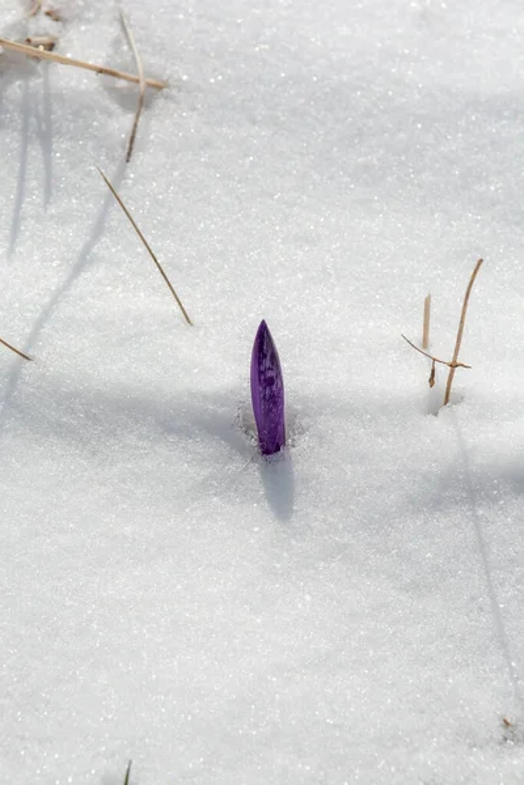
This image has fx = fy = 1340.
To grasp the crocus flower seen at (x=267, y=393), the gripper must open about 0.9cm.
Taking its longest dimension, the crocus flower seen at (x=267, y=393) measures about 3.6cm.
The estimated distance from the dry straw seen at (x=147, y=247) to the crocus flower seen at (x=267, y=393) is 5.8cm.
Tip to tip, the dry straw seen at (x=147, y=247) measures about 5.2cm.
